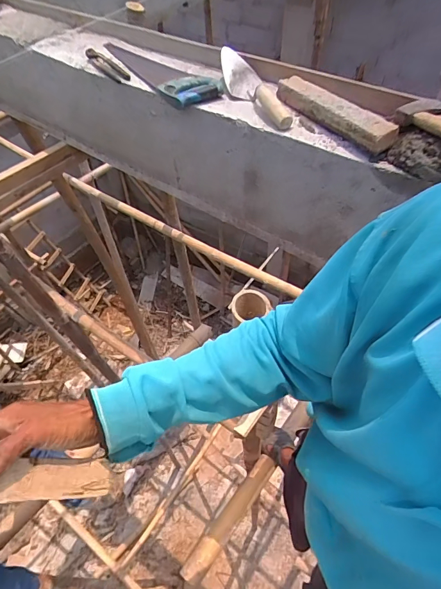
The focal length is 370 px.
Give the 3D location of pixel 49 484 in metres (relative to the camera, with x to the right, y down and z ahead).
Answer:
(-0.161, 0.179, 0.351)

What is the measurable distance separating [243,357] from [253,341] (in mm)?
23

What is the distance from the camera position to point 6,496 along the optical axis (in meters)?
0.326

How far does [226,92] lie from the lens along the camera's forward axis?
0.896 m

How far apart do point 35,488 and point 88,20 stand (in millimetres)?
1356

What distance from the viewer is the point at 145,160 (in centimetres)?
116.2

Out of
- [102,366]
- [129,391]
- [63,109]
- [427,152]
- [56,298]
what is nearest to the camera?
[129,391]

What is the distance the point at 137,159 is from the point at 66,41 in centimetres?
42.8

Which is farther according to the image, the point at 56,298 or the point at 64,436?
the point at 56,298

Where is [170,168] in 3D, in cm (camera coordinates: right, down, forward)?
(-14.7, -36.9, 109.5)

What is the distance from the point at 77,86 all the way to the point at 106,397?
43.10 inches

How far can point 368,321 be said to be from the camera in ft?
0.940

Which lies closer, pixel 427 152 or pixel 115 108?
pixel 427 152

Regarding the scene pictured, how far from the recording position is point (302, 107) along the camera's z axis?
0.822 metres

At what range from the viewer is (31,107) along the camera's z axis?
1455 millimetres

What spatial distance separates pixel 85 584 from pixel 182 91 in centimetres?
220.7

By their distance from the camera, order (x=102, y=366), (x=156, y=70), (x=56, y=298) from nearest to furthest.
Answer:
(x=156, y=70)
(x=56, y=298)
(x=102, y=366)

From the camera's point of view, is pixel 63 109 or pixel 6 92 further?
pixel 6 92

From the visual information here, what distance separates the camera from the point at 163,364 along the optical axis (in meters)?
0.430

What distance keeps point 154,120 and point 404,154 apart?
0.635m

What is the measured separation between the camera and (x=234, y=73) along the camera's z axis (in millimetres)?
904

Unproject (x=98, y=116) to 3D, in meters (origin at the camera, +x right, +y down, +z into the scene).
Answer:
(-0.371, -0.540, 1.135)

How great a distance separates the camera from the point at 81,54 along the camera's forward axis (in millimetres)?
1093
